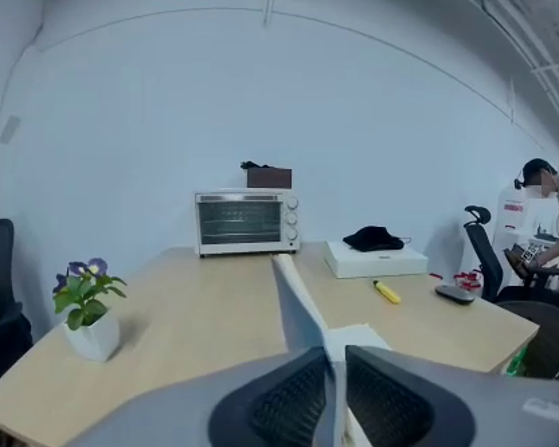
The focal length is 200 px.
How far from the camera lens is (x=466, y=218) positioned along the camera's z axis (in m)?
1.241

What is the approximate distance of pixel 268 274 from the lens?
24.15 inches

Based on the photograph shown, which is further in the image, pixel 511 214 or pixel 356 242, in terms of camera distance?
pixel 511 214

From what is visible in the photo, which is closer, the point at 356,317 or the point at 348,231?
the point at 356,317

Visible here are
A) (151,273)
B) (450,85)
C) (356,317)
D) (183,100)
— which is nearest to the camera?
(356,317)

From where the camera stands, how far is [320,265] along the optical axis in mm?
696

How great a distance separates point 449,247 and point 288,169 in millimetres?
1398

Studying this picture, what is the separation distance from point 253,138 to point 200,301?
0.826 metres

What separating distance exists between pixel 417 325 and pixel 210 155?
41.98 inches

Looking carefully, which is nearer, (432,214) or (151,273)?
(151,273)

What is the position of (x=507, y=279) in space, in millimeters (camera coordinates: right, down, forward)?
(2110, 476, 1108)

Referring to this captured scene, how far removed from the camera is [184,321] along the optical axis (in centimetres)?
36.4

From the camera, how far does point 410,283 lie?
1.569 feet

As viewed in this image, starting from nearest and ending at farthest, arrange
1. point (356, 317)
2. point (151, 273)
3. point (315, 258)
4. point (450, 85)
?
point (356, 317)
point (151, 273)
point (315, 258)
point (450, 85)

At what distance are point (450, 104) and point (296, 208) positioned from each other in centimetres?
154.7

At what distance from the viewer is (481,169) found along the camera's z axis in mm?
1223

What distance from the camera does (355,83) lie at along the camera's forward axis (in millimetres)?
1043

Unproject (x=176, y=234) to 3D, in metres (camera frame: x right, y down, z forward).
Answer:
(-0.520, 0.045, 1.017)

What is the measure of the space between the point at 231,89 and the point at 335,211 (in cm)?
84.5

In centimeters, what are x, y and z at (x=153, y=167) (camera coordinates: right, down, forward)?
(-62.5, -28.4, 97.2)

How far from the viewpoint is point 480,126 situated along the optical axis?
1183 millimetres

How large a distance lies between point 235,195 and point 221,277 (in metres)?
0.321

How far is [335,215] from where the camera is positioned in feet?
3.634
